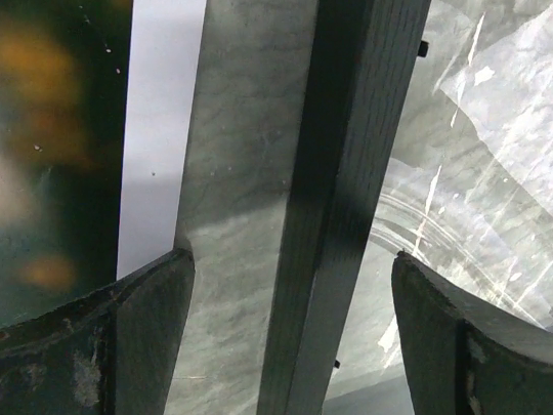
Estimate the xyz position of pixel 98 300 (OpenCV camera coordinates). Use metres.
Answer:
(-0.039, 0.021, 0.100)

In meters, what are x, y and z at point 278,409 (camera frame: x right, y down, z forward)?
(0.001, 0.087, 0.191)

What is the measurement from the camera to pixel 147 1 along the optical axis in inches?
4.23

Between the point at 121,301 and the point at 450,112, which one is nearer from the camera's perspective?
the point at 121,301

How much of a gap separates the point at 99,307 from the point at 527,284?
25.5 centimetres

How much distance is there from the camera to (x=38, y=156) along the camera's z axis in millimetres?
117

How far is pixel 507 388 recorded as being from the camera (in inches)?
2.41

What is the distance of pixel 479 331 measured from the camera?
0.256 ft

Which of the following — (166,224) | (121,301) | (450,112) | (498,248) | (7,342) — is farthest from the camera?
(498,248)

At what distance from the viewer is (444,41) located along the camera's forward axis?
0.146 m

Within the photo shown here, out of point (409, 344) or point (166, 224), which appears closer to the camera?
point (409, 344)

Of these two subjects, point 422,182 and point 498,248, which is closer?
point 422,182

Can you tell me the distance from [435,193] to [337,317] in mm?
70

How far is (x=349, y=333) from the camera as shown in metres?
0.217

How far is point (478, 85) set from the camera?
162 mm

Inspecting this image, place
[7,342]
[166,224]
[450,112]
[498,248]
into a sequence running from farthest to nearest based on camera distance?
[498,248]
[450,112]
[166,224]
[7,342]

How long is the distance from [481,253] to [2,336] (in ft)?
0.692

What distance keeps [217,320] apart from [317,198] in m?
0.073

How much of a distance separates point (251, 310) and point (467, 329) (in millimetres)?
113

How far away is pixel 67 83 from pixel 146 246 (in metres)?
0.055

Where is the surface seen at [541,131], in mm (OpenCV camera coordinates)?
(119, -34, 189)

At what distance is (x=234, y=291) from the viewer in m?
0.172

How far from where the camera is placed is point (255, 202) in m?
0.153
